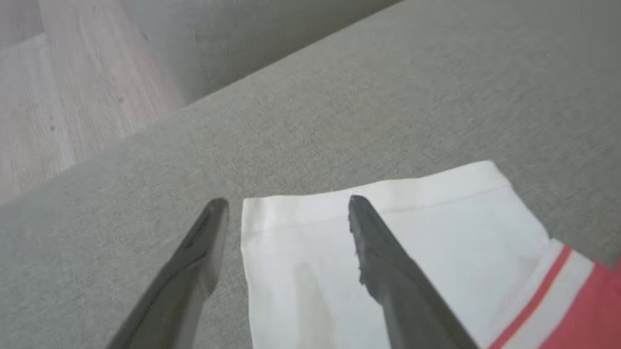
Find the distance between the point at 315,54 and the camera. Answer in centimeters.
Approx. 22.7 centimeters.
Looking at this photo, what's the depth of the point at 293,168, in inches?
Approx. 6.8 inches.
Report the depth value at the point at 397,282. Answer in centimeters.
Approx. 7.3 centimeters.
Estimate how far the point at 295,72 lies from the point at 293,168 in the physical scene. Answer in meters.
Approx. 0.082 meters.
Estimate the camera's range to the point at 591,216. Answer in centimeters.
Approx. 15.2 centimeters.
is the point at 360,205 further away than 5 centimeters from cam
Yes.
